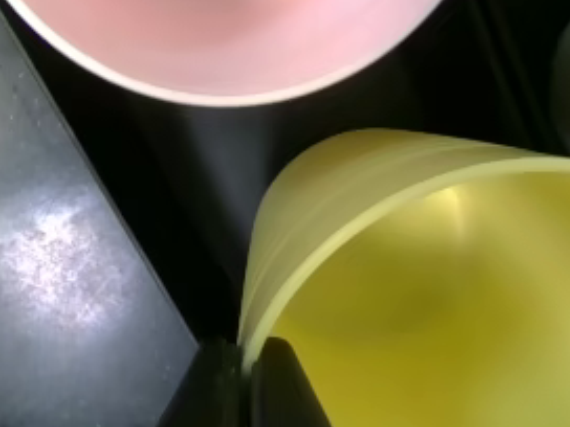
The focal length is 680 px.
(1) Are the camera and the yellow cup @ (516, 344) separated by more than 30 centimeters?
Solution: no
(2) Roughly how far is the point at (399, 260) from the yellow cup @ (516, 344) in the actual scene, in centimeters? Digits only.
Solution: 3.5
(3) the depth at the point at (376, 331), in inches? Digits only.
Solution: 6.7
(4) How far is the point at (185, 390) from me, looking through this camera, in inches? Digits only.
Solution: 3.3
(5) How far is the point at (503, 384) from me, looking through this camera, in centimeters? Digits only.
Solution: 14.6
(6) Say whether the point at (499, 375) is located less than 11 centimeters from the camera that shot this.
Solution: no
